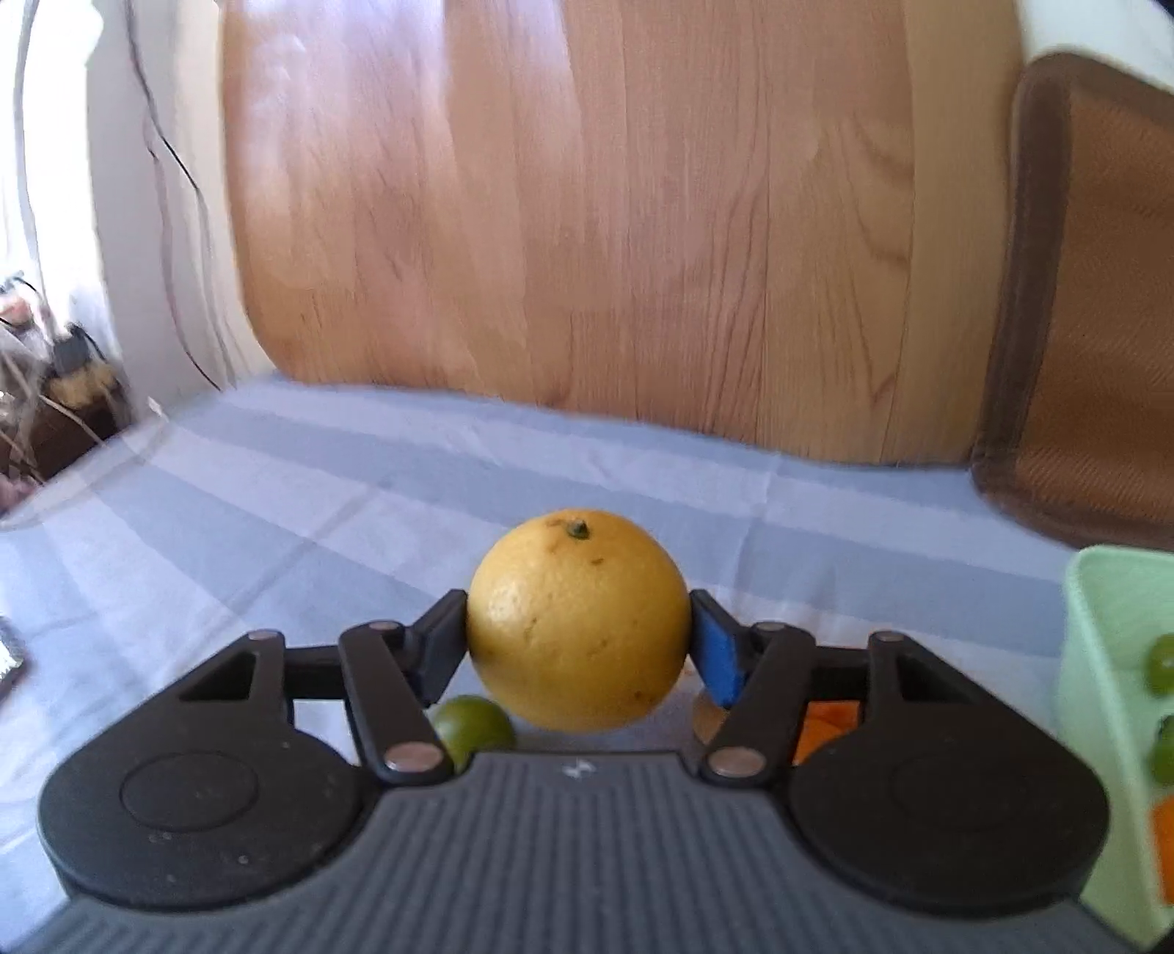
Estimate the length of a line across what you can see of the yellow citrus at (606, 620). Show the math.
Real size ≈ 5.1 cm
Edges: (467, 620), (690, 620)
Size in pixels = 690 − 467 = 223 px
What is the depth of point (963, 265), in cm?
24.4
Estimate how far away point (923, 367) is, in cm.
28.0
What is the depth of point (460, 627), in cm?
11.9
